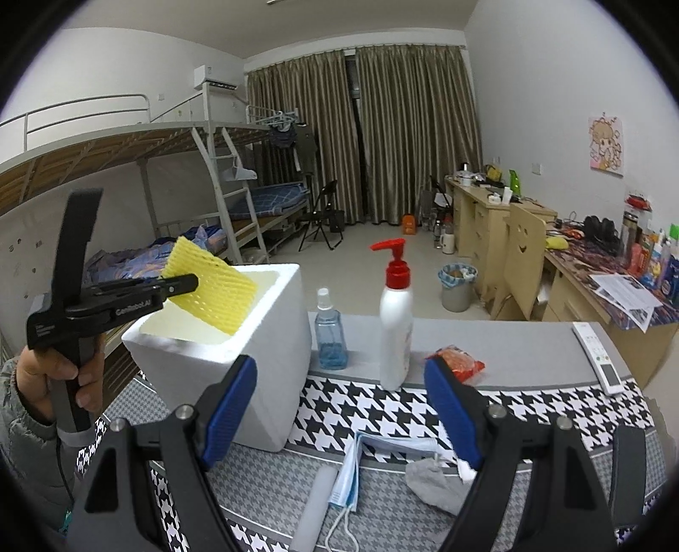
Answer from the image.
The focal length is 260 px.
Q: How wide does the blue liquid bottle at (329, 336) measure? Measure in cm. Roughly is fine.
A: The blue liquid bottle at (329, 336): about 4 cm.
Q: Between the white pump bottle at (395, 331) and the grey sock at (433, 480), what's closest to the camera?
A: The closer one is the grey sock.
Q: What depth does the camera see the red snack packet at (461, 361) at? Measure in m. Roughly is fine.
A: 0.33 m or so.
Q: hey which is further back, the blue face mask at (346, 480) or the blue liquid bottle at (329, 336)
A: It would be the blue liquid bottle.
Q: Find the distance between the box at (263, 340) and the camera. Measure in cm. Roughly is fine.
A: The camera is 23 cm from the box at (263, 340).
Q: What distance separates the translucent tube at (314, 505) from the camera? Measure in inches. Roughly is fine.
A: Estimated at 8 in.
